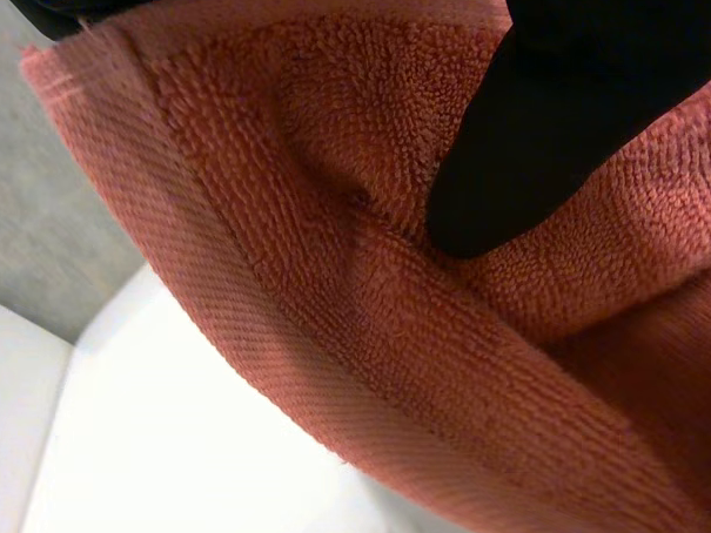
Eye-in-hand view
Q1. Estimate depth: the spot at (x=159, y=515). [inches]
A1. Roughly 10 inches

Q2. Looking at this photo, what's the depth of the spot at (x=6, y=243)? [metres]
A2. Roughly 0.57 metres

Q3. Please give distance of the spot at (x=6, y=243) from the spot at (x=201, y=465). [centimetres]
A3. Roughly 50 centimetres

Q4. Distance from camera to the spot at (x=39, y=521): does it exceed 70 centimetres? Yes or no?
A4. No

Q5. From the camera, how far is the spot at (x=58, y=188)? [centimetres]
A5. Roughly 57 centimetres

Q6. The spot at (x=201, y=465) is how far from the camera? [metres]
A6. Roughly 0.25 metres

